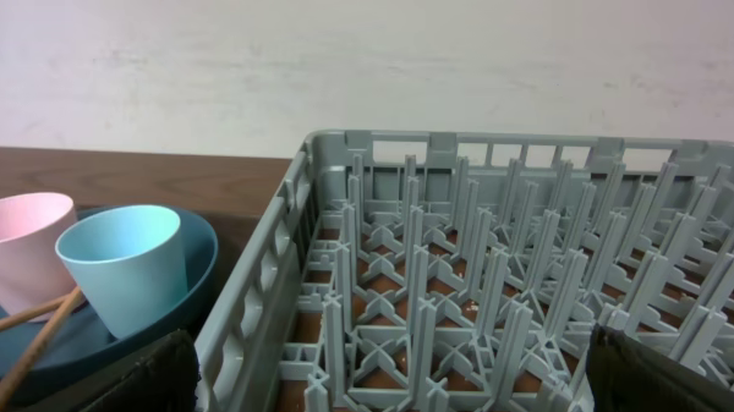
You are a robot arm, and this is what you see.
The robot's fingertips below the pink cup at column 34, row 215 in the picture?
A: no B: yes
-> B: yes
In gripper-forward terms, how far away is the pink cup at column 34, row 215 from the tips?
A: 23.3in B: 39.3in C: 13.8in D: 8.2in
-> D: 8.2in
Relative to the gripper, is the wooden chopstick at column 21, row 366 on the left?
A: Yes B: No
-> A: Yes
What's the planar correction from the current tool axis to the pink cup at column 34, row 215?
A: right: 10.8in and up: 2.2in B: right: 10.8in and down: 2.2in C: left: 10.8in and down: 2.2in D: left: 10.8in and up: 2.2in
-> C: left: 10.8in and down: 2.2in
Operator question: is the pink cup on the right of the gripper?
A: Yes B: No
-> B: No
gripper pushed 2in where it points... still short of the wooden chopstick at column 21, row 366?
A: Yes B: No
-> A: Yes
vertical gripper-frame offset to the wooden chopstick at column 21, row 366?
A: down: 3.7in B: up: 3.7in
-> A: down: 3.7in
